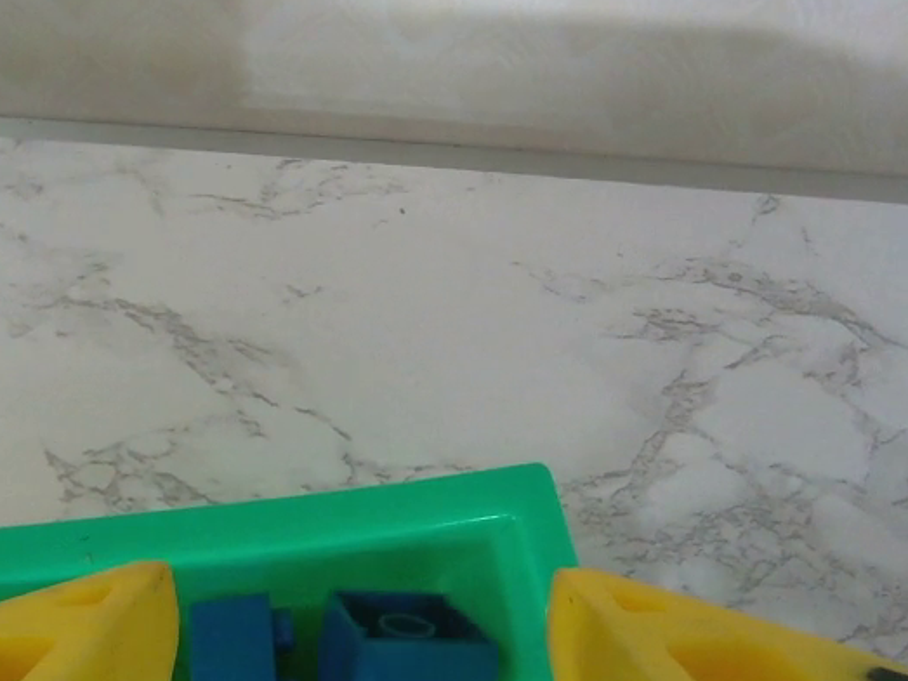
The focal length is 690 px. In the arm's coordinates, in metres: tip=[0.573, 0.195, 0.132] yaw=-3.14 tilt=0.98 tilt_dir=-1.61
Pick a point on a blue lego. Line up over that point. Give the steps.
Blue lego: at (226, 657)
Going straight down, the gripper lands at: (352, 635)
Error right in the picture ~ -0.022 m
Error up in the picture ~ -0.003 m
Picture right, in the arm's axes = (cos(yaw), sin(yaw)) = (cos(-3.14), sin(-3.14)) = (-1.000, -0.002)
Picture up, in the arm's axes = (-sin(yaw), cos(yaw)) = (0.002, -1.000)
Move = error right * picture right + error up * picture up = -0.022 * (-1.000, -0.002) + (-0.003) * (0.002, -1.000) = (0.022, 0.003) m
Target = tip + move = (0.573, 0.195) + (0.022, 0.003) = (0.595, 0.198) m
Length of the move = sqrt(0.022**2 + 0.003**2) = 0.022 m
Lined up before the move (within 0.02 m)? 0.022 >= 0.02, so no
